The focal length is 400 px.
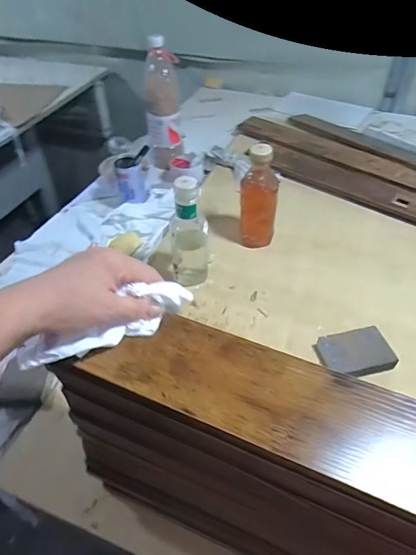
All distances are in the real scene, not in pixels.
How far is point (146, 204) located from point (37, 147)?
113.8cm

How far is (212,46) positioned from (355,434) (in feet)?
4.789

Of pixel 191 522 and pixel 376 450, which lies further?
pixel 191 522

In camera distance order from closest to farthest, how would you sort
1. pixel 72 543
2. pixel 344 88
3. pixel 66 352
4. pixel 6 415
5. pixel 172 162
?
pixel 66 352 → pixel 6 415 → pixel 172 162 → pixel 72 543 → pixel 344 88

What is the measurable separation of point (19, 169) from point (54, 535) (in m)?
1.381

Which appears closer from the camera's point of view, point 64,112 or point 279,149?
point 279,149

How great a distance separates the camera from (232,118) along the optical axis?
1.305m

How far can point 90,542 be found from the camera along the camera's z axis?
112.0cm

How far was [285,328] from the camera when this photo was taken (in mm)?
666

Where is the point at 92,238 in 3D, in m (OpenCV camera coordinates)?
(-0.249, -0.084, 0.856)

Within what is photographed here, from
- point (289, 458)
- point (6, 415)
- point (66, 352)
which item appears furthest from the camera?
point (6, 415)

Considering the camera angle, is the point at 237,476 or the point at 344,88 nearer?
the point at 237,476

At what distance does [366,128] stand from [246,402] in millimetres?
1038

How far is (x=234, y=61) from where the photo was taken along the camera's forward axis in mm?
1452

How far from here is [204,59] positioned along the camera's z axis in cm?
143.7

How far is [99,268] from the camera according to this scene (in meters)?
0.320

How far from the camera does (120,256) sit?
350 mm

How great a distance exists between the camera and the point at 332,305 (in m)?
0.703

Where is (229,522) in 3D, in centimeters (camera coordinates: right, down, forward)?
(2.3, 26.3, 42.9)

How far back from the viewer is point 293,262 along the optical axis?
78.8 cm

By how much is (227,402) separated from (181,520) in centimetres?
23.1

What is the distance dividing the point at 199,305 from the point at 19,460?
34.9 cm

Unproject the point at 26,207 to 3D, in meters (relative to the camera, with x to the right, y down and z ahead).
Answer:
(-0.871, -0.335, 1.917)
